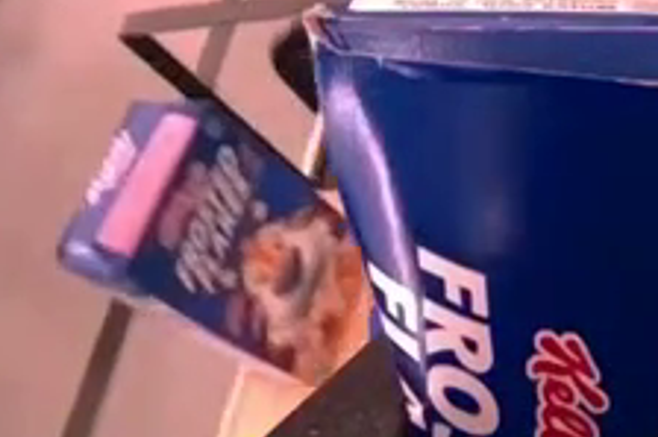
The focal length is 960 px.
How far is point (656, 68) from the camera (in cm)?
6.7
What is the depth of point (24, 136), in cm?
226.6
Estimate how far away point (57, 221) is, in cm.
205.2
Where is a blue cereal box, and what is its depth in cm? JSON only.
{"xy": [207, 233], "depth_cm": 35.3}
